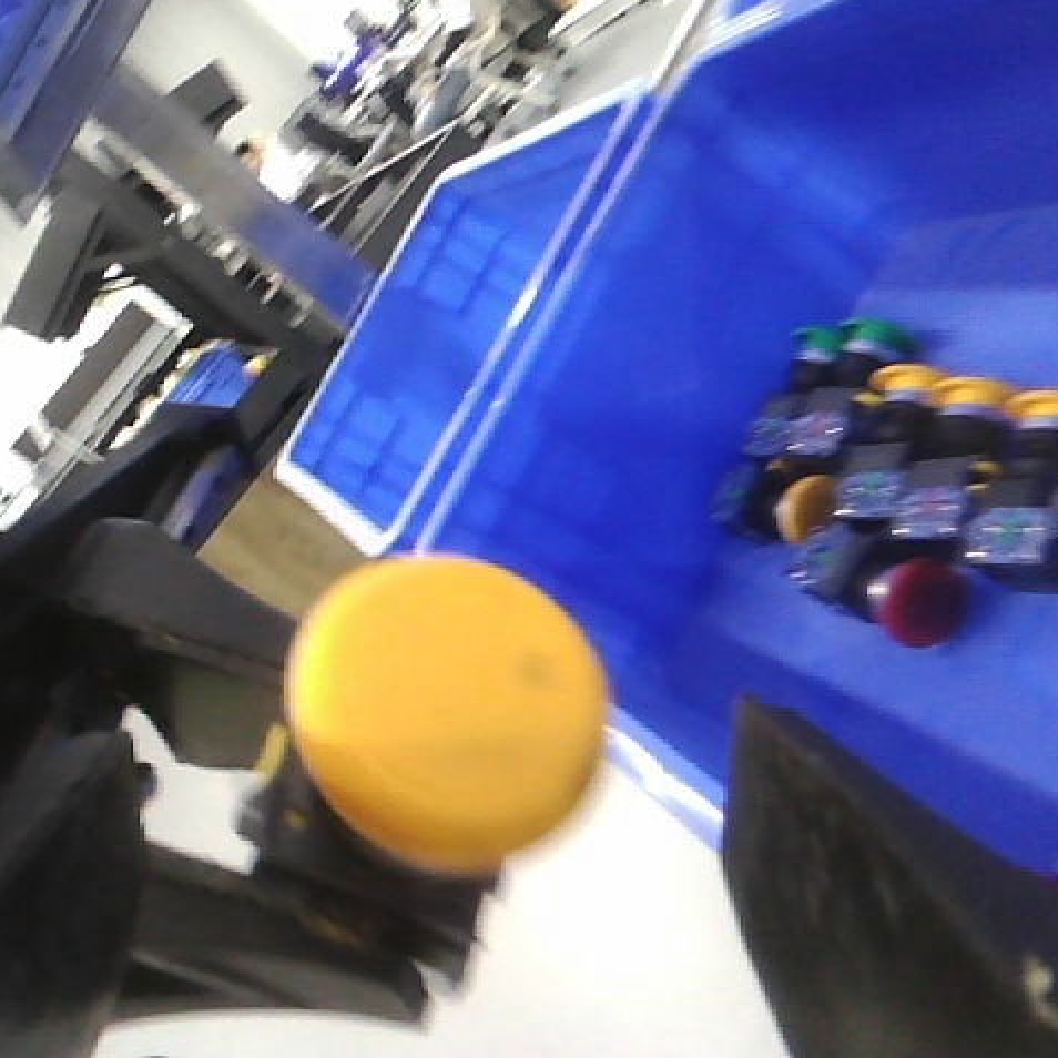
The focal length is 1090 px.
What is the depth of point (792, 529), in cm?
53.4
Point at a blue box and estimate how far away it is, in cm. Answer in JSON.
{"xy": [908, 158], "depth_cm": 55.4}
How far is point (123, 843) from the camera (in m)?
0.108
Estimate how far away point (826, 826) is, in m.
0.091
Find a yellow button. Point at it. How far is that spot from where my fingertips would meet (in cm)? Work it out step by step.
Where the fingertips would meet: pixel (438, 800), depth: about 11.7 cm
Yellow button: pixel (449, 697), depth: about 12.4 cm
Ahead = object depth - fingertip depth = 12.4 - 11.7 = 0.7 cm
Right of the fingertips: about 0.1 cm
Down from the fingertips: about -1.0 cm
Total distance = sqrt(ahead^2 + right^2 + down^2) = sqrt(0.7^2 + 0.1^2 + (-1.0)^2) = 1.2 cm
